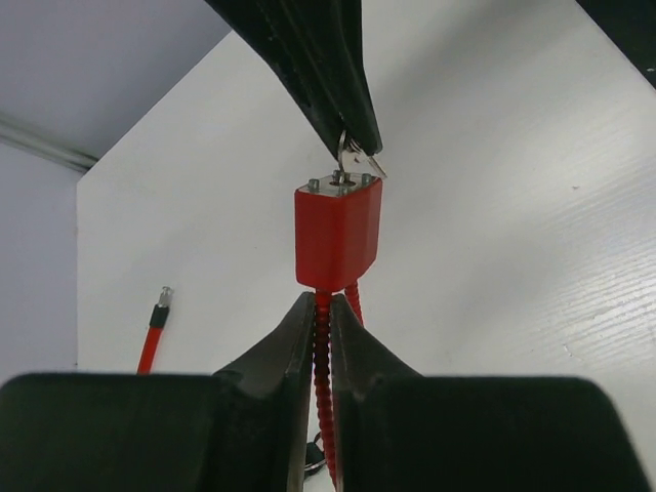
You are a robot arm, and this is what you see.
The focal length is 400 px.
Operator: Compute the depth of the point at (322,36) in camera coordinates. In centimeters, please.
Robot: 9.5 cm
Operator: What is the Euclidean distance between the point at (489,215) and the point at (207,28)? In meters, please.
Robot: 0.513 m
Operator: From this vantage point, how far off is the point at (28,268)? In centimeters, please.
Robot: 56.8 cm
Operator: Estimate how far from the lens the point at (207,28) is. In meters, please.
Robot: 0.580 m
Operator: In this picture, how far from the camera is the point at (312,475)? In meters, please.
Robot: 0.318 m
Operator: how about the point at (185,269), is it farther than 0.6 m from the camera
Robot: no
